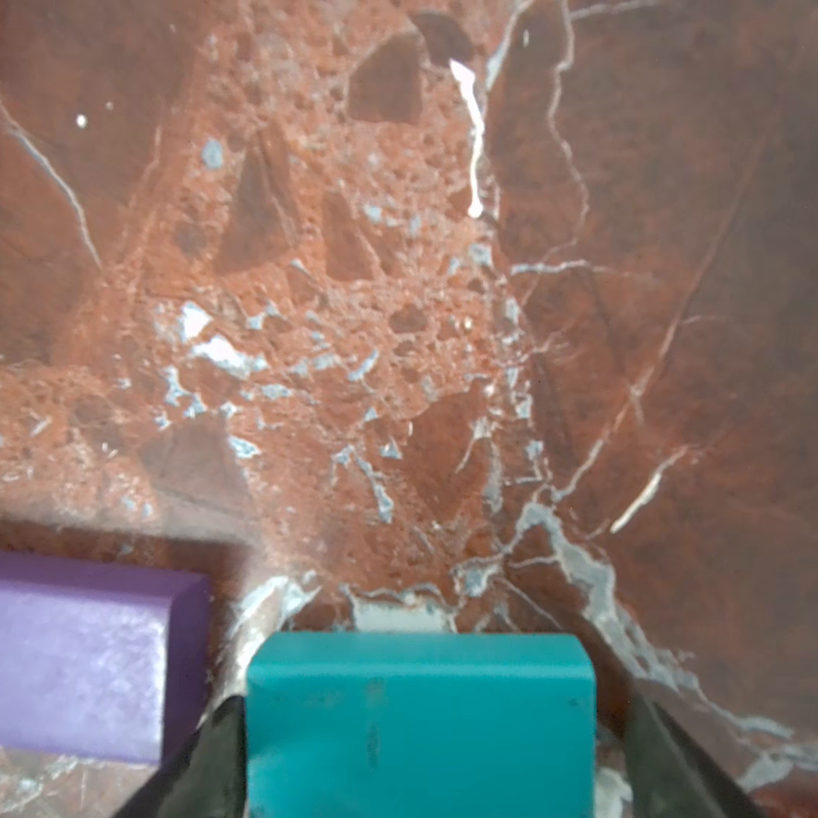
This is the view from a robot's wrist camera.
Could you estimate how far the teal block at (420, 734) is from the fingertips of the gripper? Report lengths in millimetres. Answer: ~12 millimetres
